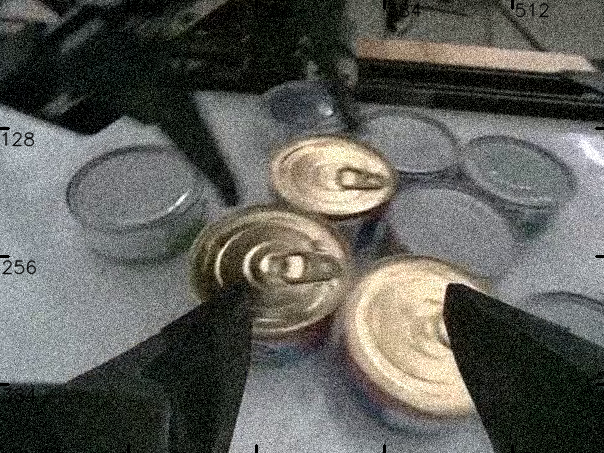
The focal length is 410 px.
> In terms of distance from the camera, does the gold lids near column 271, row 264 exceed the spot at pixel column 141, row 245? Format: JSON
{"estimate": false}
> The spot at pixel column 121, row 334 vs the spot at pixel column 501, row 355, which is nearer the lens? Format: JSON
{"estimate": "spot at pixel column 501, row 355"}
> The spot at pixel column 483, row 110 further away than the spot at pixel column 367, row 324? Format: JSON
{"estimate": true}
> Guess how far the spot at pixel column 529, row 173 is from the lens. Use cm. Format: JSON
{"estimate_cm": 30.0}
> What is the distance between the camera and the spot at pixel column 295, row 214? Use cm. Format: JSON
{"estimate_cm": 24.0}
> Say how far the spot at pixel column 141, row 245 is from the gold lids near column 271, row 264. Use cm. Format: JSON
{"estimate_cm": 9.3}
